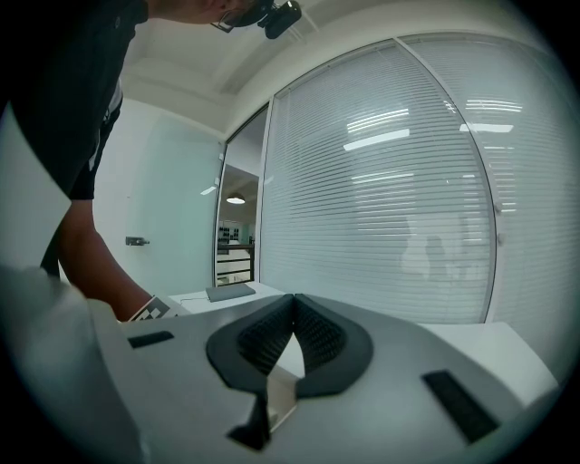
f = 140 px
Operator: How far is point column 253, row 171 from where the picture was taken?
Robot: It's 83.8 in away.
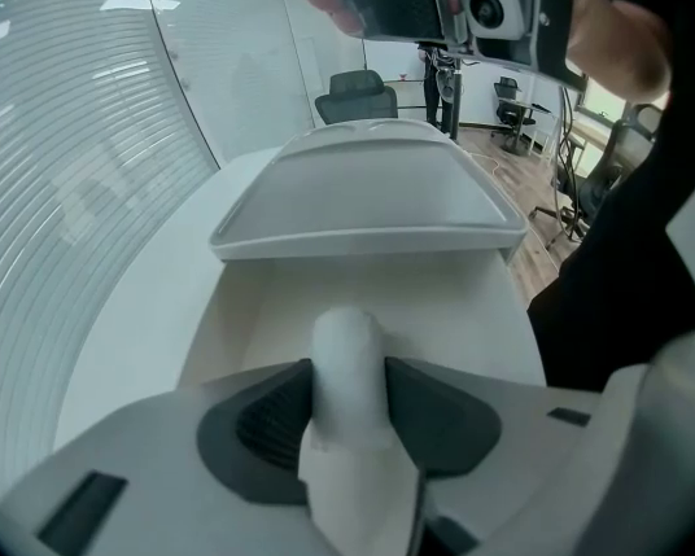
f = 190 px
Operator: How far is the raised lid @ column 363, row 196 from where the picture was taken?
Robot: It's 4.5 in away.
